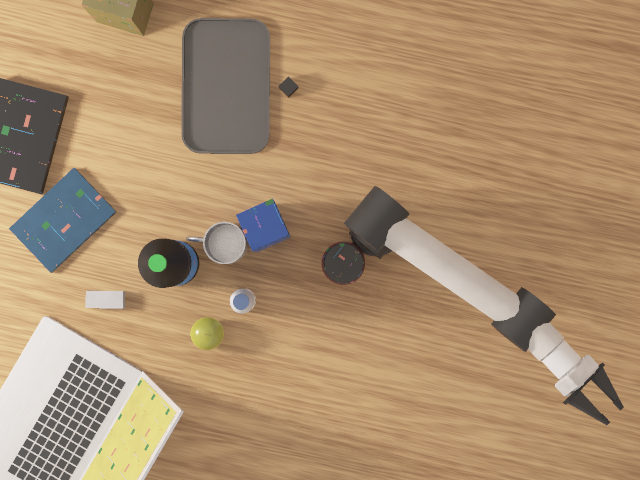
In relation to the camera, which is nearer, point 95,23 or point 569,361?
point 569,361

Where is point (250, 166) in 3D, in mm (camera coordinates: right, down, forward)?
(-136, -144, 2440)

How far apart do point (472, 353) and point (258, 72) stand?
2.268ft

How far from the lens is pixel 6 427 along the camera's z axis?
241.6 cm

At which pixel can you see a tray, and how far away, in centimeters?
(225, 86), 244.0 centimeters

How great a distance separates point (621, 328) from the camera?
2439mm

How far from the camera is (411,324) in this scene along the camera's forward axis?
2.437 m

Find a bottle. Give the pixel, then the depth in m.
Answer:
[242,300], 2.320 m

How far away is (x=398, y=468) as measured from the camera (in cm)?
243.1

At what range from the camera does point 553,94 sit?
244.7 cm

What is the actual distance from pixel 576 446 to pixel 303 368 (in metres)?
0.555

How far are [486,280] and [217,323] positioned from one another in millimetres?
556

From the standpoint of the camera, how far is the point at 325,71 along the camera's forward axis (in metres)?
2.445

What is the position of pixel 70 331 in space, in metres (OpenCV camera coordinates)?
(-0.485, 0.178, 2.420)

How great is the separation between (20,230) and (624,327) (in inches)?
46.98

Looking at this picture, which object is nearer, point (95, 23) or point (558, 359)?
point (558, 359)

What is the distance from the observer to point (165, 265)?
212.5 cm

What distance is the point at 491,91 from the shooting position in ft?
8.025
